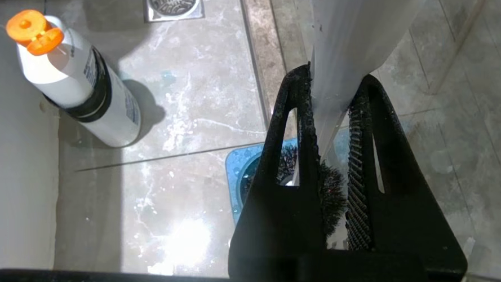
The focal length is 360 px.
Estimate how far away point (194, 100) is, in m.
0.59
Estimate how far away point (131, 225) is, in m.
0.51
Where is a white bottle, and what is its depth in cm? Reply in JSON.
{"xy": [65, 67], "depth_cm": 33.7}
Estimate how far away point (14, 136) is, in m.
0.43
